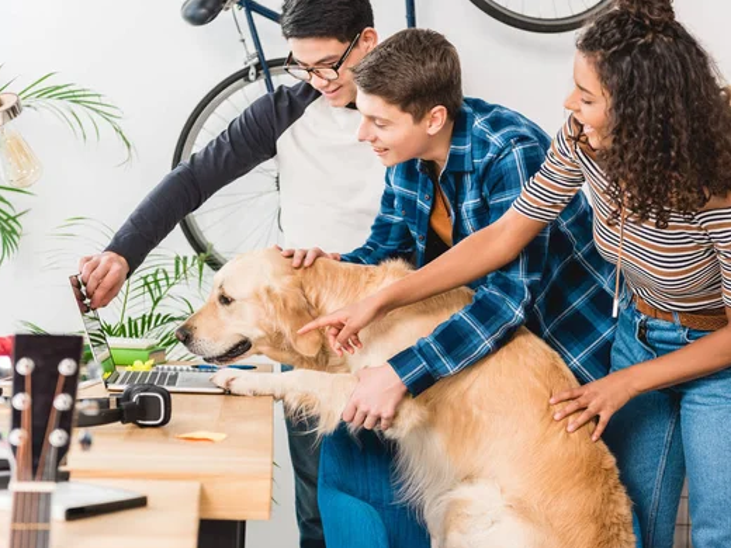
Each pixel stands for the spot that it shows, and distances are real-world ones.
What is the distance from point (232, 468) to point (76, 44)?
2446 mm

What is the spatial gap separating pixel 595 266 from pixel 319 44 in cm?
86

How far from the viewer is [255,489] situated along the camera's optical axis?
4.11 feet

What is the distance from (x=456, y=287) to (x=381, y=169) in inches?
32.8

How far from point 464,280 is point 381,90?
16.4 inches

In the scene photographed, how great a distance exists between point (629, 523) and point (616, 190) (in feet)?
2.12

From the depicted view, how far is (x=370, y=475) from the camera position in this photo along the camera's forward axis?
1.78 meters

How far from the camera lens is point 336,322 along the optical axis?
5.72 feet

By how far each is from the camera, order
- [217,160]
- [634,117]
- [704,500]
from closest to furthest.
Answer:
[634,117]
[704,500]
[217,160]

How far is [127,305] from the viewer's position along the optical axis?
3.37 m

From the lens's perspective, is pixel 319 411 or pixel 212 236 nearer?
pixel 319 411

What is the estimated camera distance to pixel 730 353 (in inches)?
62.1

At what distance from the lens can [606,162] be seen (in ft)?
4.86

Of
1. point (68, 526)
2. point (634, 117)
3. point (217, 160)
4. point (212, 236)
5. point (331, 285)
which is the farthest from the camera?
point (212, 236)

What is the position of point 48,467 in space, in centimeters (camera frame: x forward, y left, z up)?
(93, 32, -20)

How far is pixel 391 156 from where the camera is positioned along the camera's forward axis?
6.16 ft

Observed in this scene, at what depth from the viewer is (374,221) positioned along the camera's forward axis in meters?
2.35

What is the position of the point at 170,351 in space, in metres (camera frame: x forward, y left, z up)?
(3.20, 0.68, -0.27)

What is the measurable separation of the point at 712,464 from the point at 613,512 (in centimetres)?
20

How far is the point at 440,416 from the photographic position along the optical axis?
1881mm

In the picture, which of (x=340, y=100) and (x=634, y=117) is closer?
(x=634, y=117)

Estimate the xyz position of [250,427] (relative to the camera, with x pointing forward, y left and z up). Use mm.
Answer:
(1548, 194, -261)

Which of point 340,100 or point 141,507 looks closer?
point 141,507
